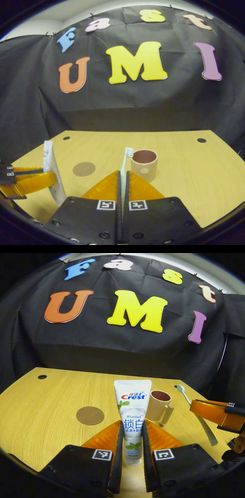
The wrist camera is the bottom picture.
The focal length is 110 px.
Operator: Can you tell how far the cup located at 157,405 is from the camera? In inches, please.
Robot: 11.7 inches
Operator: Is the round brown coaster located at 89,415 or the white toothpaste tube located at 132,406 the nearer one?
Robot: The white toothpaste tube
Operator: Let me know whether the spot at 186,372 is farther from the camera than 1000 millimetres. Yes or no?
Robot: No
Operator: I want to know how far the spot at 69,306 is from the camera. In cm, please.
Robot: 44.1 centimetres
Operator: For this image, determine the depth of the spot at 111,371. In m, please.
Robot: 0.655 metres
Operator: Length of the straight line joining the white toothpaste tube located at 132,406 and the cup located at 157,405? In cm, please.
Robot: 20.5 centimetres
